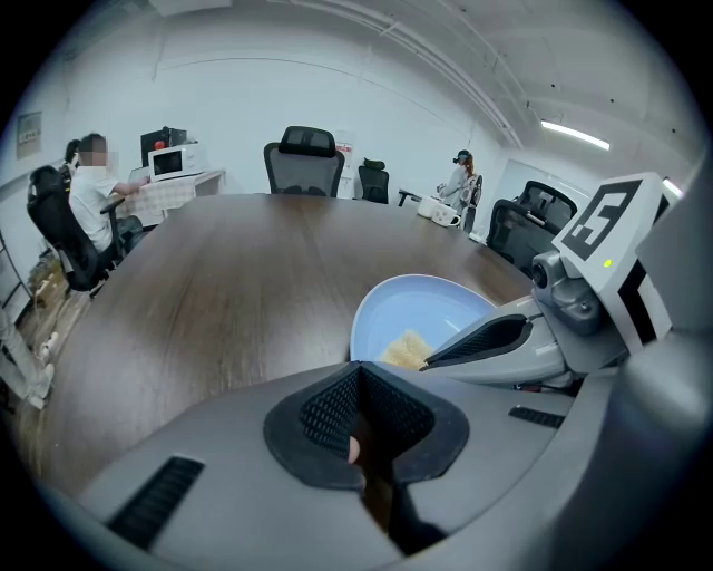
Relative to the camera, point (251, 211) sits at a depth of 15 inches.
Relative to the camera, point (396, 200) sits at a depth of 116 inches.
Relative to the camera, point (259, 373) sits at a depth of 5 inches.
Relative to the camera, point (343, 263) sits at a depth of 11 inches.
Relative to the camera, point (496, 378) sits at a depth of 3 inches.
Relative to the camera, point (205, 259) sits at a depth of 8 inches.
